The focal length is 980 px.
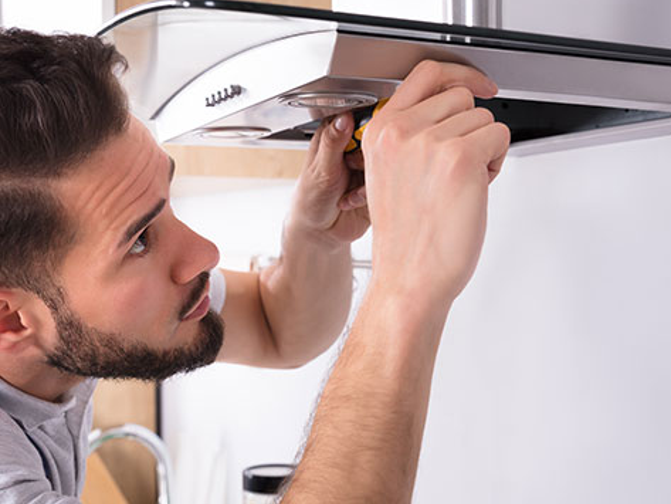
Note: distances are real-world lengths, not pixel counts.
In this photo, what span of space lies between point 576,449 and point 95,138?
2.23 feet

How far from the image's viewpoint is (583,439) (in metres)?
1.18

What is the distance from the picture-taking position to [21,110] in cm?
86

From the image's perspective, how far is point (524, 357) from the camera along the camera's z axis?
127 cm

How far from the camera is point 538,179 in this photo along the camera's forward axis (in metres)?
1.24

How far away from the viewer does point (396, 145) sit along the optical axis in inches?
27.7

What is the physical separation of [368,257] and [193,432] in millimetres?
784

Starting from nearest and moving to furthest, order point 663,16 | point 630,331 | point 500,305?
point 663,16, point 630,331, point 500,305

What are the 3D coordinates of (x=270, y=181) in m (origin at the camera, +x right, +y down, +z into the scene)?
(-0.11, -0.12, 1.72)

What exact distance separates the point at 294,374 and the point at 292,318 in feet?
1.49

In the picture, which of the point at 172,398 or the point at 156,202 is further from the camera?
the point at 172,398

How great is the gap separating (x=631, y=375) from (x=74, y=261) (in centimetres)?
62

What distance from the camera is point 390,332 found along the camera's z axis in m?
0.73

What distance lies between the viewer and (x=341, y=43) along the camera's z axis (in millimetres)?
669

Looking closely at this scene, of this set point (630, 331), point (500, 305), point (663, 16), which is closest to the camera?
point (663, 16)

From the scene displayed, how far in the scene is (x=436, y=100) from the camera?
70 centimetres

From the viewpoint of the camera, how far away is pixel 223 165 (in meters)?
1.50

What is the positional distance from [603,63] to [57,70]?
19.0 inches

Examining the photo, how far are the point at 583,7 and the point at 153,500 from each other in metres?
1.66

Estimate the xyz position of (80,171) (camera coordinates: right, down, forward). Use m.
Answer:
(-0.23, -0.07, 0.88)

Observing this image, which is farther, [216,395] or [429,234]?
[216,395]

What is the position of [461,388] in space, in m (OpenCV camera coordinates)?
(0.18, 0.19, 1.39)

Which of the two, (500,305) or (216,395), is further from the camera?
(216,395)
